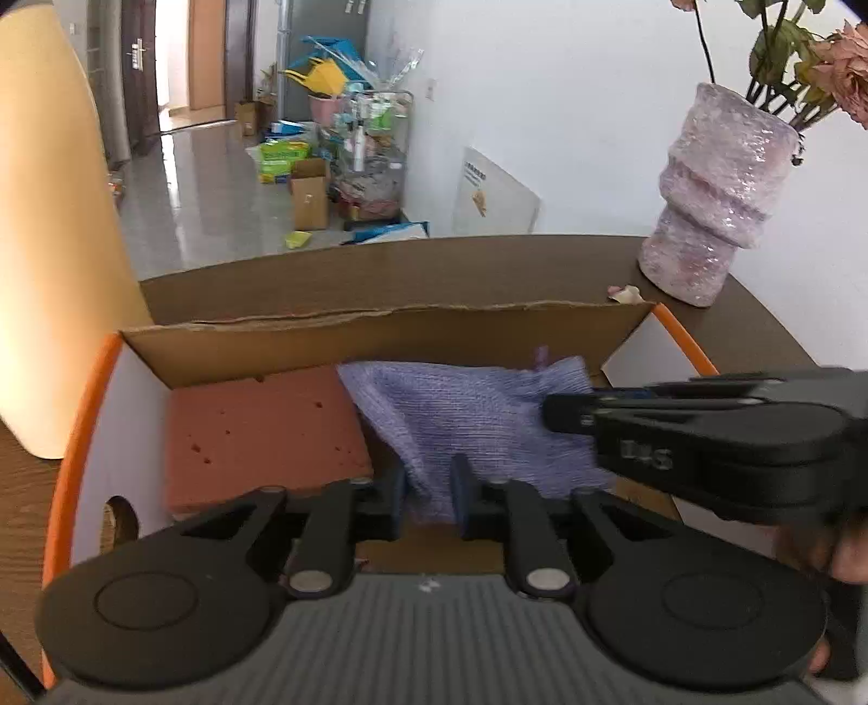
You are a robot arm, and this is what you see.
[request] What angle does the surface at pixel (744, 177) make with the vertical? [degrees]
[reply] 1
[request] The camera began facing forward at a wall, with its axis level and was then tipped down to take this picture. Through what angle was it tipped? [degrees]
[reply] 44
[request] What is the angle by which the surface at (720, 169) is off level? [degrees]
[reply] 86
